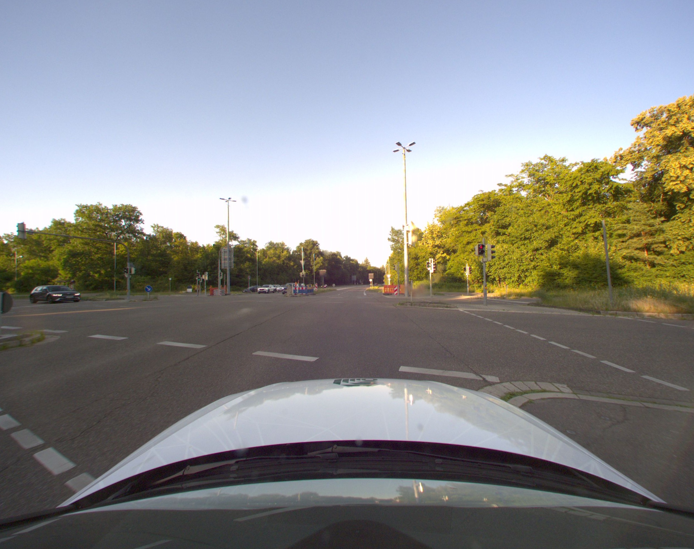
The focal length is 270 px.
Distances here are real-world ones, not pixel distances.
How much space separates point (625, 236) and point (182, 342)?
4241 cm

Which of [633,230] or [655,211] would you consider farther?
[655,211]

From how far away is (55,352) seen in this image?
6.24 metres

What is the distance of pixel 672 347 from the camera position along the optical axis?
530 cm

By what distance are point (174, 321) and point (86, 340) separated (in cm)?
321

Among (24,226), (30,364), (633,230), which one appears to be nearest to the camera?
(30,364)

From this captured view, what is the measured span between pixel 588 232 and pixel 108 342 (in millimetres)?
47489

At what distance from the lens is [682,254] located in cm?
2560

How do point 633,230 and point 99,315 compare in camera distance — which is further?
point 633,230

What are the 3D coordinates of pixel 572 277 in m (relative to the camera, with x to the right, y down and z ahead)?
(23.62, 0.34, 27.70)

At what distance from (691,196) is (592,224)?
8.39m

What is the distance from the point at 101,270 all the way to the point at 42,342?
73.5 meters

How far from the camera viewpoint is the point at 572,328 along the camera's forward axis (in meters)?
7.30

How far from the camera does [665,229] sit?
26271mm

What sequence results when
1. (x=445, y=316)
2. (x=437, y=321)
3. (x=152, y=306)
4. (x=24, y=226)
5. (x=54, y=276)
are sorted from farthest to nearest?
(x=54, y=276)
(x=24, y=226)
(x=152, y=306)
(x=445, y=316)
(x=437, y=321)

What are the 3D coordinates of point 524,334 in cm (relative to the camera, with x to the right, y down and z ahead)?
(458, 153, 683)

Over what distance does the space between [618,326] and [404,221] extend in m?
19.3

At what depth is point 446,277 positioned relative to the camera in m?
46.5

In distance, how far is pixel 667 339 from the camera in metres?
5.92

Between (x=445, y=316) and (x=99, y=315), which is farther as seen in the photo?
(x=99, y=315)

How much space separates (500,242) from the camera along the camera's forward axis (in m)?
38.1

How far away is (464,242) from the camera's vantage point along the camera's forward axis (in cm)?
4173

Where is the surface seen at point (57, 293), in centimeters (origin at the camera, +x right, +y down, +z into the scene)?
(-2545, 167, 2430)
